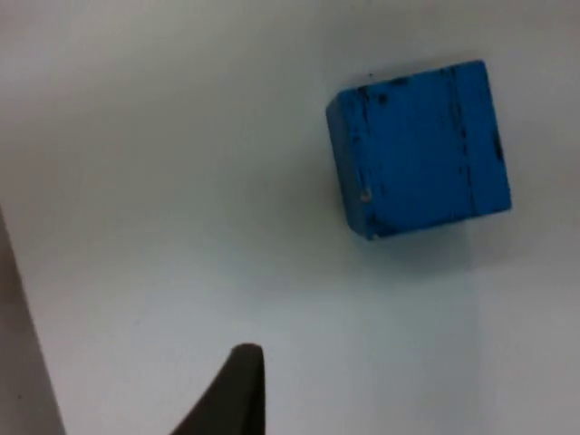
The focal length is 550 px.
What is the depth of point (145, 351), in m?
0.23
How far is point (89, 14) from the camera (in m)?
0.22
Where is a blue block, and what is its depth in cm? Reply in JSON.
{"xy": [418, 147], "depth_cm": 18.7}
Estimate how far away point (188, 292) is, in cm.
22.9
